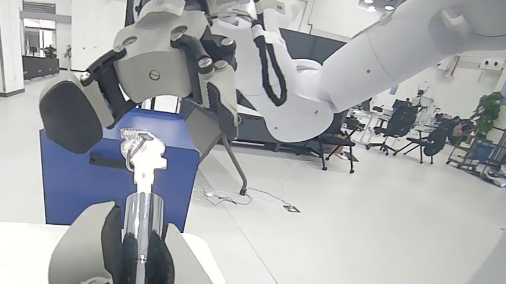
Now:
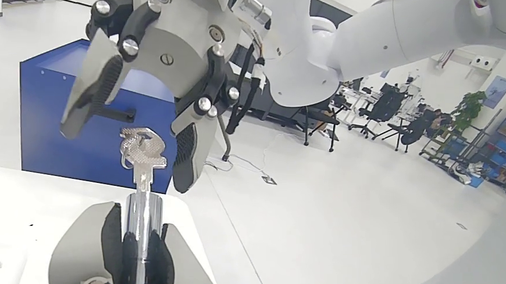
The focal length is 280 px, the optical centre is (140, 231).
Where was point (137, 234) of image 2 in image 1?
moved
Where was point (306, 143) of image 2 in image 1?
[325, 168]
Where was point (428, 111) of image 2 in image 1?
[446, 119]
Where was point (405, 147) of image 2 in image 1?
[430, 158]
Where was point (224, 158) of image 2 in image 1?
[241, 193]
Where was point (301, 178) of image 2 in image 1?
[325, 203]
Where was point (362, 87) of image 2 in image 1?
[373, 107]
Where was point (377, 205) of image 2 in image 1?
[411, 220]
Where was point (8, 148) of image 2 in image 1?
[33, 206]
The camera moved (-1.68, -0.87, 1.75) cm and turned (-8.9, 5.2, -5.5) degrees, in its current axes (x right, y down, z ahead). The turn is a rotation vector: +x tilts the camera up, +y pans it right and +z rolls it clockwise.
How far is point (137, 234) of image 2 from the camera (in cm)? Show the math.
Same point in image 1: it moved, so can't triangulate
Estimated depth ≈ 12.4 cm
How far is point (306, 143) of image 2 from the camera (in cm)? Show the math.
Same point in image 1: (325, 168)
Lens distortion: too large to triangulate
Estimated depth ≈ 380.9 cm
